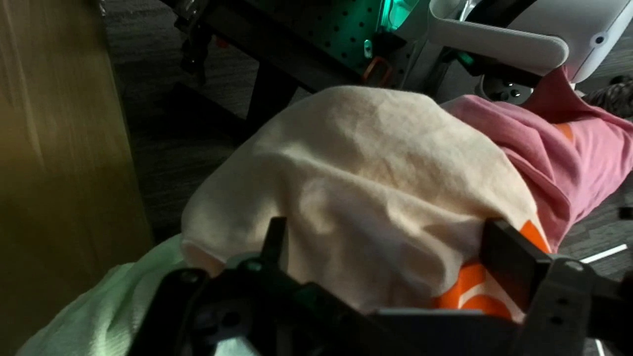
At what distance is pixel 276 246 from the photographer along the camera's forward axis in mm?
130

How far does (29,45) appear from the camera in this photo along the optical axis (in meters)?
0.50

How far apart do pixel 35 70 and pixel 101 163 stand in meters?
0.15

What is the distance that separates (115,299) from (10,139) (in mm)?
359

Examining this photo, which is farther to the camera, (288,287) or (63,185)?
(63,185)

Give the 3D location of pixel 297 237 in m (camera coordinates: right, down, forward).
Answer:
(-0.009, 0.026, 0.165)

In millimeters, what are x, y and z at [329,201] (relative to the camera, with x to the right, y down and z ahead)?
(5, 10, 164)

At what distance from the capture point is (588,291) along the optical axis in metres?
0.10

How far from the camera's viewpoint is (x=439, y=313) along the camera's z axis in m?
0.10

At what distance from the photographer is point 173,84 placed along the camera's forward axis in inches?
48.21

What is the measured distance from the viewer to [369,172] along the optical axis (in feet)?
0.55

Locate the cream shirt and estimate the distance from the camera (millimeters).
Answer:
(366, 148), 169 millimeters

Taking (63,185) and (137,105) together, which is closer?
(63,185)

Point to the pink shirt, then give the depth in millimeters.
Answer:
(569, 158), 252 millimeters

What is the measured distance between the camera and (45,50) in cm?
50.2

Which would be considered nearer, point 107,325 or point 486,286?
point 486,286

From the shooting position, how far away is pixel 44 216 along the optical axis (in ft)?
1.43

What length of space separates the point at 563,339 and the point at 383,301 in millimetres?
89
